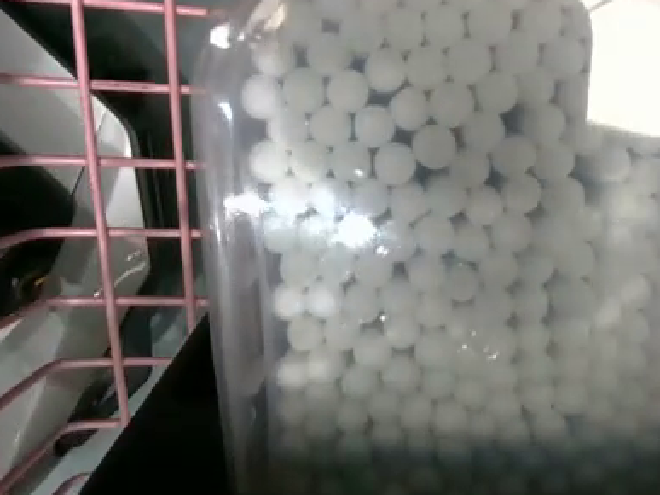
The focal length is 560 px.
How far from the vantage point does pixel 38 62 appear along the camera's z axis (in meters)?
0.561

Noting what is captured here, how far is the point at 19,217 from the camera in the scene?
1.997 feet

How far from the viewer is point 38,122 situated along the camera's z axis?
22.89 inches

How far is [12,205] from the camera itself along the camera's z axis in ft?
1.982

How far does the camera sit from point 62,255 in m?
0.602

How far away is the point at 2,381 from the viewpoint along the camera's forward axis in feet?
2.189

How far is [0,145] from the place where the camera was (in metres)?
0.582
